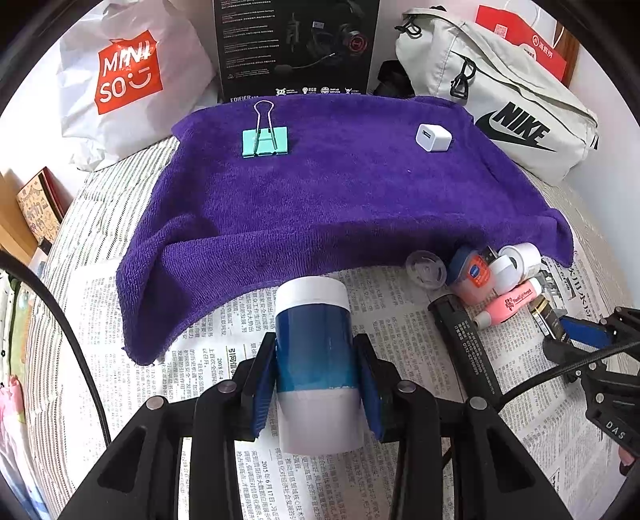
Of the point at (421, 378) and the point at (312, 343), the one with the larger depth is the point at (421, 378).
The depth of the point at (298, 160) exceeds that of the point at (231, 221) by 36 mm.
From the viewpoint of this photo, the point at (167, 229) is 115 mm away.
